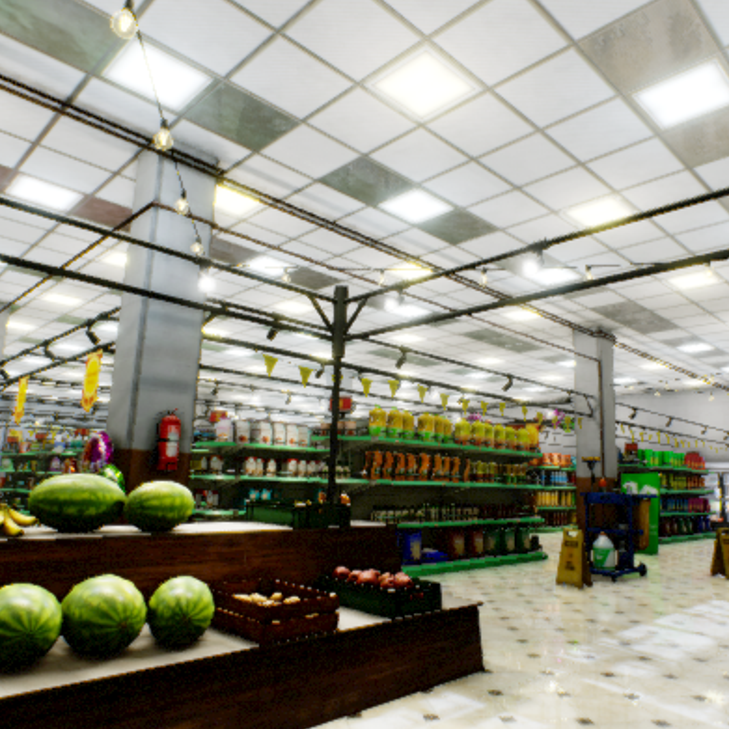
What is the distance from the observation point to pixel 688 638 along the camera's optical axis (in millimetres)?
5165

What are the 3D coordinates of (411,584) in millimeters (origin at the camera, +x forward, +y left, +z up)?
(3969, -326, -1480)

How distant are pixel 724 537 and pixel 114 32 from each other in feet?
33.6

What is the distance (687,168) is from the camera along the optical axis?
264 inches

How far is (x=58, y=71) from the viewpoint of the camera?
19.3 feet

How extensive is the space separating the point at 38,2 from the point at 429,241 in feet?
18.5

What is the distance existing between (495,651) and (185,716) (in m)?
2.75

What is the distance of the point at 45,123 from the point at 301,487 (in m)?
7.79

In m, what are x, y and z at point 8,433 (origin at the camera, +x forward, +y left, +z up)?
(30.82, 17.41, -3.44)

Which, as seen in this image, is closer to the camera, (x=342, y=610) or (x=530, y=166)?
(x=342, y=610)

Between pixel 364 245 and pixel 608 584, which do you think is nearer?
pixel 608 584

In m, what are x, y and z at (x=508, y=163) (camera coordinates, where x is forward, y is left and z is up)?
(6.87, -1.69, 2.34)

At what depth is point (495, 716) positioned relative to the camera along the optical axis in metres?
3.37

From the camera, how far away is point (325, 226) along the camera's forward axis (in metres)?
8.31

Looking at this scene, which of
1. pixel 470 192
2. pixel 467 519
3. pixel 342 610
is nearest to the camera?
pixel 342 610

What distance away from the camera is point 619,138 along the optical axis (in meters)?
6.24

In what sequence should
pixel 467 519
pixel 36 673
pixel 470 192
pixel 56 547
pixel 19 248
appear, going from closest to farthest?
pixel 36 673
pixel 56 547
pixel 470 192
pixel 467 519
pixel 19 248

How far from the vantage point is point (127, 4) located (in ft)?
9.05

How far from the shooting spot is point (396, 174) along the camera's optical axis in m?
7.29

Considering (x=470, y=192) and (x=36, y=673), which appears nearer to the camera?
(x=36, y=673)

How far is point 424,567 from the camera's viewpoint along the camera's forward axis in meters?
8.51

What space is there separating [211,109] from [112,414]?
335 cm

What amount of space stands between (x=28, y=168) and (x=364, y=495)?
20.0ft
